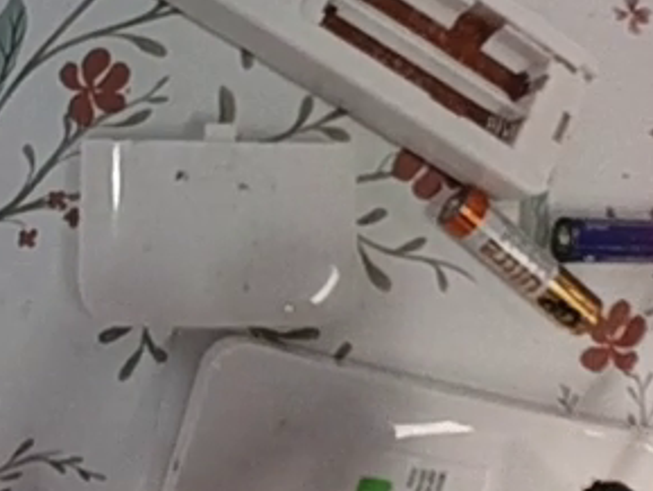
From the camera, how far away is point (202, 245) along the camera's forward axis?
5.69 inches

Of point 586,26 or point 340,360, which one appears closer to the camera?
point 340,360

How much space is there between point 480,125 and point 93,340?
0.088 meters

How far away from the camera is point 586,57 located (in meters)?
0.153

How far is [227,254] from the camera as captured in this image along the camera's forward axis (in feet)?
0.478

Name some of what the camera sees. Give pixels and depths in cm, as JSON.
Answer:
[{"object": "dark battery", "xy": [631, 238], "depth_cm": 16.8}, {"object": "gold battery", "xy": [511, 256], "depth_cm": 16.1}]

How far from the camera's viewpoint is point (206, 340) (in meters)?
0.154

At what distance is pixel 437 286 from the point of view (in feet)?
0.547

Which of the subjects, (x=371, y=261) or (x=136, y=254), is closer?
(x=136, y=254)

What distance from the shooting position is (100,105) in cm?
15.0

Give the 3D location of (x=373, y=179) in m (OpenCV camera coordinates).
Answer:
(0.010, -0.014, 0.164)

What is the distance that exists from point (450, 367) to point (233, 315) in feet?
0.168

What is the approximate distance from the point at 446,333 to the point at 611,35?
84mm

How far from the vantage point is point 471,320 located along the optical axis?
0.553 feet

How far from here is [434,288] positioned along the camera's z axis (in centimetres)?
16.6

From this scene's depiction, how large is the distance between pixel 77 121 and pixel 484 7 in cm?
8.6

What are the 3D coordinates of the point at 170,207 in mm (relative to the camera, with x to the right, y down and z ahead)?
(-29, -7, 143)
